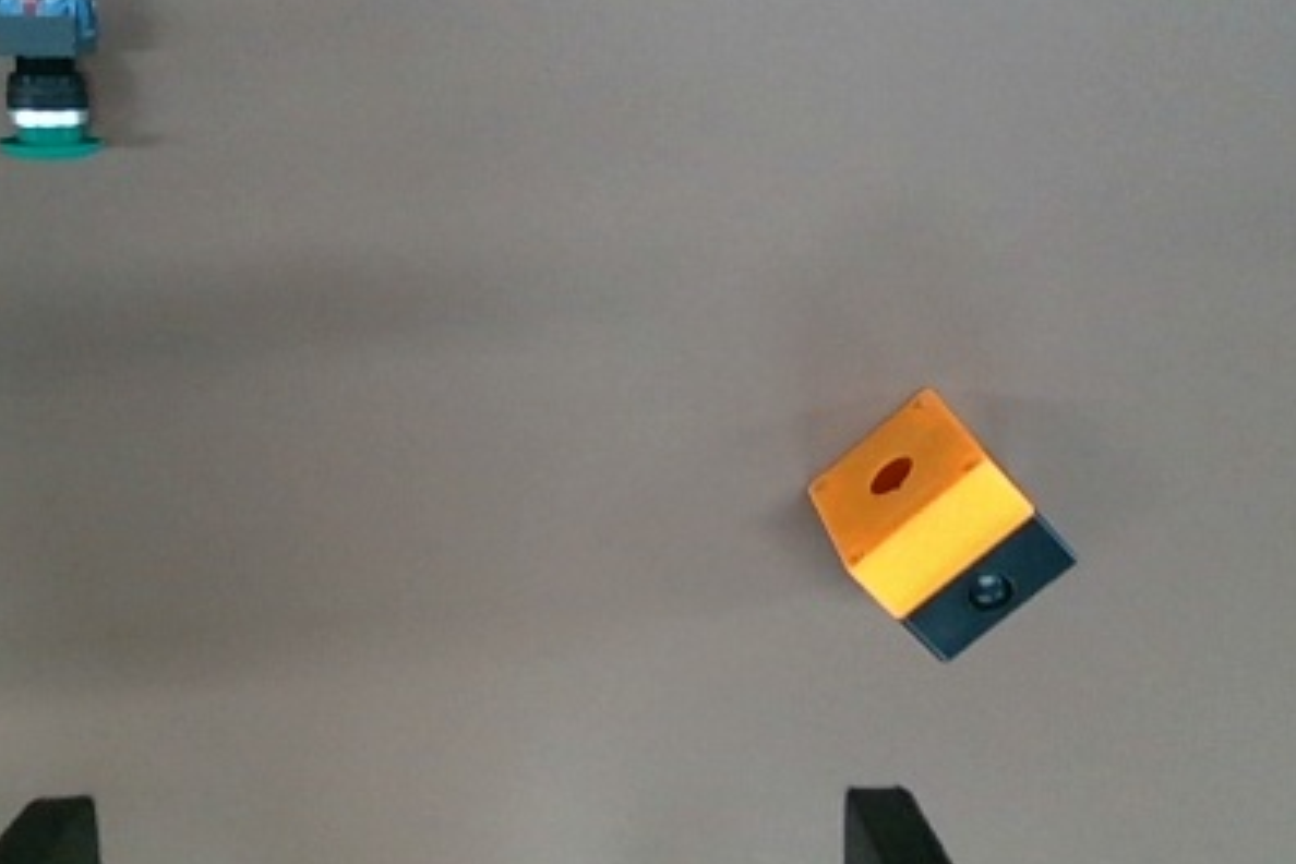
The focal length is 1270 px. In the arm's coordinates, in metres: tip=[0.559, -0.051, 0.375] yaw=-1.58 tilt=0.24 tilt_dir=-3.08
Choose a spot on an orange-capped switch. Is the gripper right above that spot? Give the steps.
Orange-capped switch: pixel (924, 518)
Going straight down, the gripper lands at: (504, 179)
Error right in the image ~ 0.164 m
Error up in the image ~ -0.123 m
Image right, in the arm's axes = (cos(yaw), sin(yaw)) = (cos(-1.58), sin(-1.58)) = (-0.009, -1.000)
Image up, in the arm's axes = (-sin(yaw), cos(yaw)) = (1.000, -0.009)
Move = error right * image right + error up * image up = 0.164 * (-0.009, -1.000) + (-0.123) * (1.000, -0.009) = (-0.124, -0.163) m
Target = tip + move = (0.559, -0.051) + (-0.124, -0.163) = (0.435, -0.214) m
Distance to move = sqrt((-0.124)**2 + (-0.163)**2) = 0.205 m
Lined up (within 0.02 m)? 0.205 >= 0.02, so no
